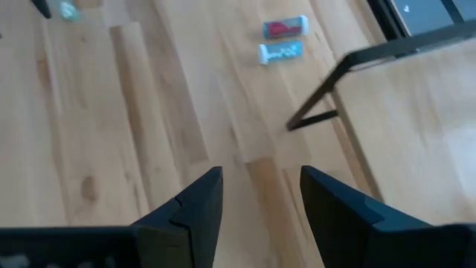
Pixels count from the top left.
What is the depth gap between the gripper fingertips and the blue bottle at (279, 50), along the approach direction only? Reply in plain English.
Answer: I'd say 0.276 m.
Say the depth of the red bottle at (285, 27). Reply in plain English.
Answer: 0.355 m.
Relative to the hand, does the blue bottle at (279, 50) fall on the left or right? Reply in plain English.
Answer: I'm going with right.
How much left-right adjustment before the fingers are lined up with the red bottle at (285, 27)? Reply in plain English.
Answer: 0.051 m to the right, roughly.
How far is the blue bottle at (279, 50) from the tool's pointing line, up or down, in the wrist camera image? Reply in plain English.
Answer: Should be 0.046 m up.
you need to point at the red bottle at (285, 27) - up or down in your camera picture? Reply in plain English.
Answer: Up, as the camera sees it.
